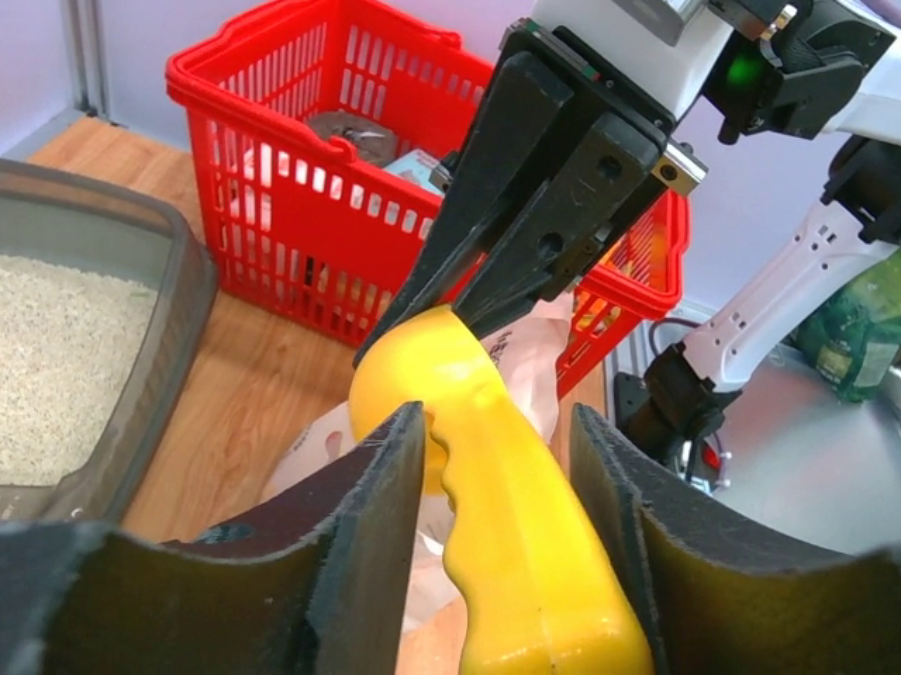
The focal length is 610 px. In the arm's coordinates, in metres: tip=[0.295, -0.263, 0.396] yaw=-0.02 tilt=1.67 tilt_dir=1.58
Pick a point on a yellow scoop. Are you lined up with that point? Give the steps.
Yellow scoop: at (553, 625)
Where the gripper would land, going straight down: (495, 414)
Gap right in the picture ≈ -0.007 m (measured in the arm's xy plane; from this camera angle, the point appears right of the landing spot)
Gap up in the picture ≈ -0.066 m
Picture right, in the arm's axes = (cos(yaw), sin(yaw)) = (cos(-0.02), sin(-0.02)) = (1.000, -0.020)
Picture up, in the arm's axes = (-sin(yaw), cos(yaw)) = (0.020, 1.000)
Move = gap right × picture right + gap up × picture up = -0.007 × (1.000, -0.020) + (-0.066) × (0.020, 1.000) = (-0.008, -0.066) m
Goal = tip + move = (0.295, -0.263) + (-0.008, -0.066) = (0.287, -0.329) m
Length of the move = √((-0.008)² + (-0.066)²) = 0.066 m
Lined up (within 0.02 m)? 0.066 ≥ 0.02, so no
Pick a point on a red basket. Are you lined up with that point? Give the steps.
Red basket: at (317, 224)
Where the gripper would land, going straight down: (495, 414)
Gap right in the picture ≈ -0.094 m
Gap up in the picture ≈ 0.357 m
Picture right, in the arm's axes = (cos(yaw), sin(yaw)) = (cos(-0.02), sin(-0.02)) = (1.000, -0.020)
Picture up, in the arm's axes = (-sin(yaw), cos(yaw)) = (0.020, 1.000)
Move = gap right × picture right + gap up × picture up = -0.094 × (1.000, -0.020) + 0.357 × (0.020, 1.000) = (-0.087, 0.359) m
Goal = tip + move = (0.295, -0.263) + (-0.087, 0.359) = (0.208, 0.096) m
Length of the move = √((-0.087)² + 0.359²) = 0.369 m
Lined up (within 0.02 m)? 0.369 ≥ 0.02, so no
